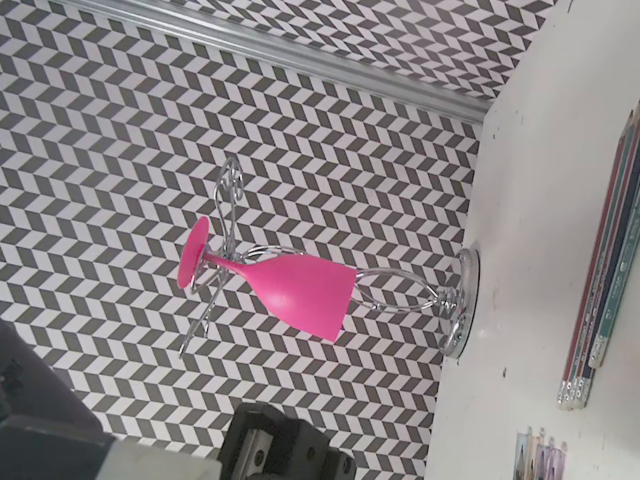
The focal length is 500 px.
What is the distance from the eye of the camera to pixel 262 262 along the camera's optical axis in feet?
1.802

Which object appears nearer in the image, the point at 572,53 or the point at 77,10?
the point at 572,53

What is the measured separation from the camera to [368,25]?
72.2 centimetres

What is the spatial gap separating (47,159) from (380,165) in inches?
18.33

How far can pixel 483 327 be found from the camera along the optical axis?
51.1cm

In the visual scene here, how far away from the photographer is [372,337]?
2.552 feet

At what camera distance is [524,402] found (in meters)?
0.354

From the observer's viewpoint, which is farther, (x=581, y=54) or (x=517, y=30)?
(x=517, y=30)

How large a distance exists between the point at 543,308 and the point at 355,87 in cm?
54.9

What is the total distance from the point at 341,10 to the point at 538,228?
441mm

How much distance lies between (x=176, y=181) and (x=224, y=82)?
0.156 metres

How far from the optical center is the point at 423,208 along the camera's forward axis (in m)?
0.792

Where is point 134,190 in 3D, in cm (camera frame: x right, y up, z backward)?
(-25.1, 6.1, -82.1)

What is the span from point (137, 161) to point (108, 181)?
0.155ft

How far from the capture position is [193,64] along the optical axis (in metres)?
0.836

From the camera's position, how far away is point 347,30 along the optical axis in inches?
29.42

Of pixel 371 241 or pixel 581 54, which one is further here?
pixel 371 241

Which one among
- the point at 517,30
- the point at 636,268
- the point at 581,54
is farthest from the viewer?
the point at 517,30

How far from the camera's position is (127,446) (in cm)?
13.8

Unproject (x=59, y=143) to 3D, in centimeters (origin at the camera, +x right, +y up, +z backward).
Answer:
(-34.6, 11.9, -83.4)

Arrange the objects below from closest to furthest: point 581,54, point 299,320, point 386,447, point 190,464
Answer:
1. point 190,464
2. point 581,54
3. point 299,320
4. point 386,447

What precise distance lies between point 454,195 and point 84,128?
0.544 metres

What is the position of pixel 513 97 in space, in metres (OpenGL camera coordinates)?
(0.225, 0.155, -0.555)
